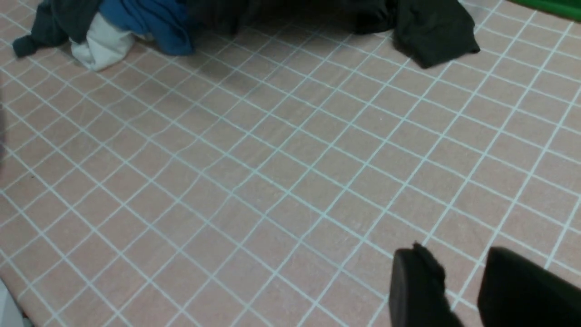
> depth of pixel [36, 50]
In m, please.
I'd say 0.68 metres.
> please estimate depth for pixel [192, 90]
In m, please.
Estimated at 0.57 metres.
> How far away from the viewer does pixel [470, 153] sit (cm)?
45 centimetres or so.
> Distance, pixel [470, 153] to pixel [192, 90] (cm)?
Approximately 37 centimetres.
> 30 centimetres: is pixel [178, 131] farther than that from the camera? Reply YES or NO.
YES.
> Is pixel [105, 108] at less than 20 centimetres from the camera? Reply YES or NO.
NO.
